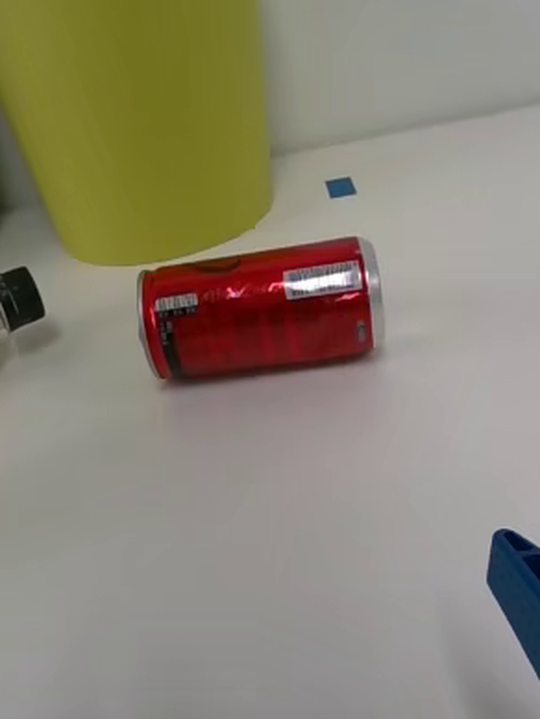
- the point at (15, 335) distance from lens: 16.3 in
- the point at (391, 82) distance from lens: 23.5 in
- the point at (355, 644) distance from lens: 8.4 in
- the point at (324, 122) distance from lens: 24.0 in
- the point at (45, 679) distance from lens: 8.6 in
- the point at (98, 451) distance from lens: 12.2 in
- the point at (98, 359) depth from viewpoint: 14.8 in
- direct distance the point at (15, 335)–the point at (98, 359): 2.8 in
